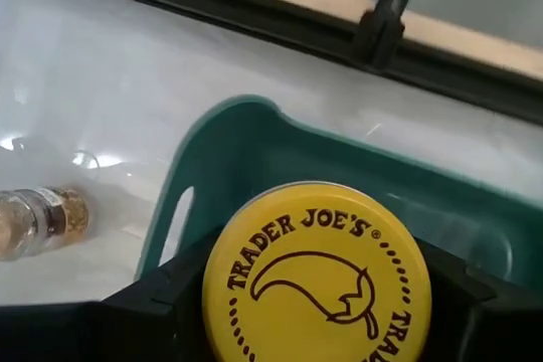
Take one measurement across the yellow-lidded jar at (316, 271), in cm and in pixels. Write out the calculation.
True span ≈ 4.6 cm
Endpoints: (205, 271), (427, 271)
Span in pixels = 427 - 205 = 222 px
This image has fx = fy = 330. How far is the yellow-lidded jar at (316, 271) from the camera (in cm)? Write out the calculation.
Distance from the camera = focal length · true span / span in pixels = 330 · 4.6 / 222 = 6.8 cm
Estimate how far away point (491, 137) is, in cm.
19.8
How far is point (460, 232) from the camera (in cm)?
19.6
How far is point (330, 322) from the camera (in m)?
0.066
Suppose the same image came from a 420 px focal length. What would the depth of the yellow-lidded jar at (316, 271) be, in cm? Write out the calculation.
Distance from the camera = focal length · true span / span in pixels = 420 · 4.6 / 222 = 8.7 cm
